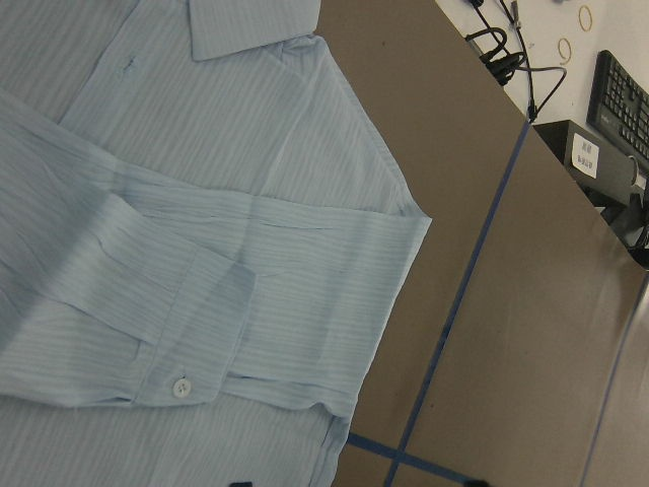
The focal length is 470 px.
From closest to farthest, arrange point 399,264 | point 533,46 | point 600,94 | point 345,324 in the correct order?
1. point 345,324
2. point 399,264
3. point 533,46
4. point 600,94

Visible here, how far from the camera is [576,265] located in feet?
2.130

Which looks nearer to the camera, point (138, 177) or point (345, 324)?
point (138, 177)

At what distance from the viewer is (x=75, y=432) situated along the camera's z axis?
0.284 meters

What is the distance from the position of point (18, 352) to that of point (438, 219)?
364 millimetres

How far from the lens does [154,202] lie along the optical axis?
0.300 metres

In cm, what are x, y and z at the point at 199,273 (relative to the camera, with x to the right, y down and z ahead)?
(-8.6, 1.9, 32.3)

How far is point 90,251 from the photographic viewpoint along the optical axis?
10.95 inches

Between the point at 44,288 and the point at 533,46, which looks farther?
the point at 533,46

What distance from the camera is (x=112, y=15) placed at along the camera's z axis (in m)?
0.283

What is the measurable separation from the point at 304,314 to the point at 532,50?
602mm

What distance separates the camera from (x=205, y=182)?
32.4 centimetres

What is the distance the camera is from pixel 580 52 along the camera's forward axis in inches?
32.03

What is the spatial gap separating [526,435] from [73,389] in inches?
21.31

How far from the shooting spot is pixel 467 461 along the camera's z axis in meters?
0.529

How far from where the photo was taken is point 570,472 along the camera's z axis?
2.234ft

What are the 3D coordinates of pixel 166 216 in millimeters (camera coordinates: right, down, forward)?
(-103, -19, 306)

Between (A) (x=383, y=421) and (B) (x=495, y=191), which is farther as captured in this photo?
(B) (x=495, y=191)

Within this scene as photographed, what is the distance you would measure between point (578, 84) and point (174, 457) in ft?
2.779

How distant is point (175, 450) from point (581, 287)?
0.579 m

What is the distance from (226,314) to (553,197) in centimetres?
46.1

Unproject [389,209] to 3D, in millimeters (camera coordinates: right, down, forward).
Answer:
(59, -33, 429)

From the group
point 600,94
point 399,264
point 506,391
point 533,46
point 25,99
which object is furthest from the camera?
point 600,94
